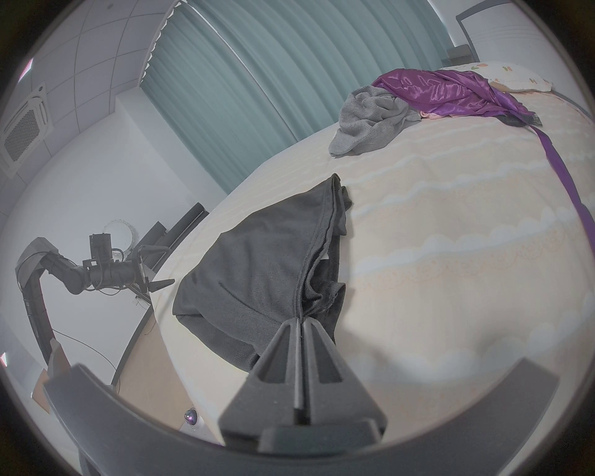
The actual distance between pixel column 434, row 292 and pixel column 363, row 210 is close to 11.3 centimeters.
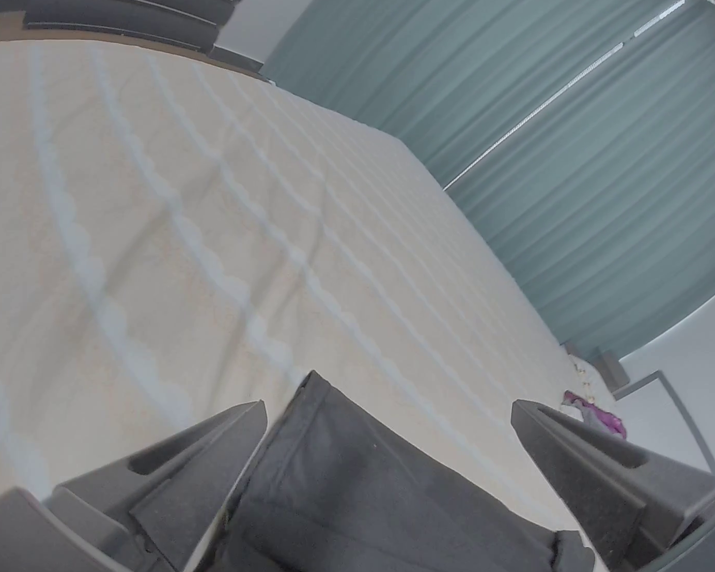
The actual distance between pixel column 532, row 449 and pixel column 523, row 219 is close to 162.0 centimeters.
